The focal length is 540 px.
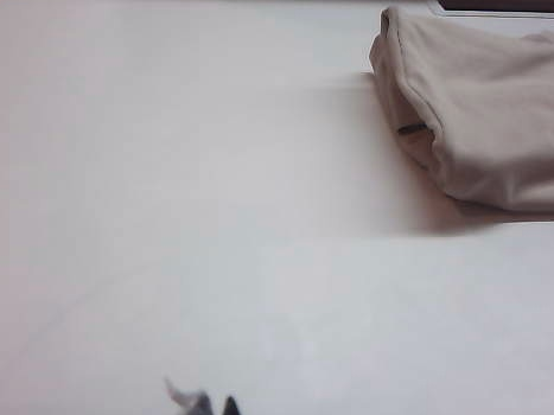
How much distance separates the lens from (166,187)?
0.348m

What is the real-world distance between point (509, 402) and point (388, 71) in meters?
0.276

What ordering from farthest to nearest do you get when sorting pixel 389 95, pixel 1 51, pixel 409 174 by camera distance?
1. pixel 1 51
2. pixel 389 95
3. pixel 409 174

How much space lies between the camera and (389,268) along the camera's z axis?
0.968 ft

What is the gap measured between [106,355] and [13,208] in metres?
0.133

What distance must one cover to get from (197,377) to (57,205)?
0.510 feet

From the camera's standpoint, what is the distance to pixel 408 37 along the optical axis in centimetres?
42.1

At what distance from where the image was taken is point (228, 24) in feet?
1.910

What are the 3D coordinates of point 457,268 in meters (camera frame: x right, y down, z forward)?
(0.098, 0.033, 0.297)

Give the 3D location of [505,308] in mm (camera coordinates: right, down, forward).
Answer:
(115, 51, 275)

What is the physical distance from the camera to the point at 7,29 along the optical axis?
1.819 ft

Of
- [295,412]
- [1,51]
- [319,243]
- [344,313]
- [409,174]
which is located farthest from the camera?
[1,51]

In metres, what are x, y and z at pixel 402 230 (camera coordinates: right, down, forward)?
(0.074, 0.014, 0.321)

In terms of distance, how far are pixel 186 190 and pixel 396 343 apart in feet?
0.537

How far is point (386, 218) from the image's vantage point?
329mm

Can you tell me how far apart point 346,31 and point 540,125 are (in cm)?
26.4

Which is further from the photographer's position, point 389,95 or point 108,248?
point 389,95

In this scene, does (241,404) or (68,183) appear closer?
(241,404)

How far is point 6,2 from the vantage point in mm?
618

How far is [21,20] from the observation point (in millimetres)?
574

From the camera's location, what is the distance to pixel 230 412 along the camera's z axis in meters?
0.226

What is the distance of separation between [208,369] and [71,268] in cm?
10.0

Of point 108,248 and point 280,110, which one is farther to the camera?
point 280,110
